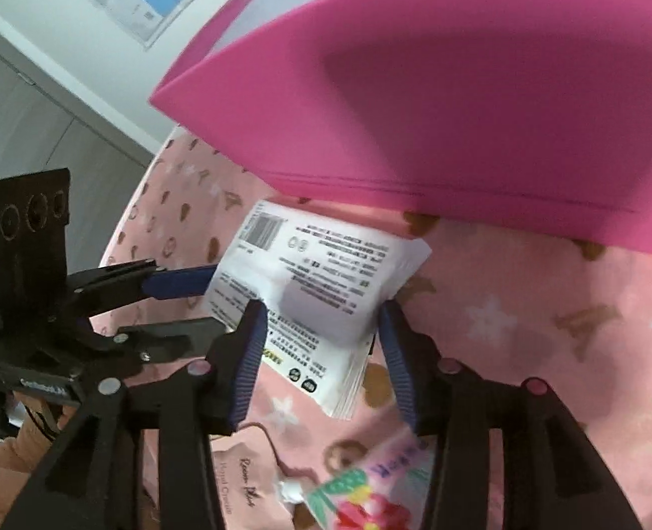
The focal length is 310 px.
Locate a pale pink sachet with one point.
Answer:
(253,503)

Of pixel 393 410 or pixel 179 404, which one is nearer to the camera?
pixel 179 404

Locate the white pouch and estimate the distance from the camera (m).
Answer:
(313, 288), 0.136 m

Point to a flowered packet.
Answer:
(373, 508)

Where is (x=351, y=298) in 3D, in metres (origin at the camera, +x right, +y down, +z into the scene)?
(0.010, 0.013, 0.123)

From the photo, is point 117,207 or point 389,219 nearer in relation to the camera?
point 389,219

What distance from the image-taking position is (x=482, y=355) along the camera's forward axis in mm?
102

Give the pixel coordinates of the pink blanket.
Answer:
(559, 318)

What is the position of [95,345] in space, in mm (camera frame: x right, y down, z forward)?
(-102, 39, 106)

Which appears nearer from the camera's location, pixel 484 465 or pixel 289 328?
pixel 484 465

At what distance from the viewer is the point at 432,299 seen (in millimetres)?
122

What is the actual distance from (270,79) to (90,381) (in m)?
0.13

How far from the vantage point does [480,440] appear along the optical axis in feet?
0.17

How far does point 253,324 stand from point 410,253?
0.227ft

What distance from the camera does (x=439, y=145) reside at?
7.6 centimetres

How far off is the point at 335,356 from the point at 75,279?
185 millimetres

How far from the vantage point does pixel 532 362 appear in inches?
3.52

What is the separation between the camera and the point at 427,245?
0.424 feet

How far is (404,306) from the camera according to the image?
12.8 cm

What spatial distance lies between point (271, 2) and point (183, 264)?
214mm

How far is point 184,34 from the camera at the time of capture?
1.367 ft
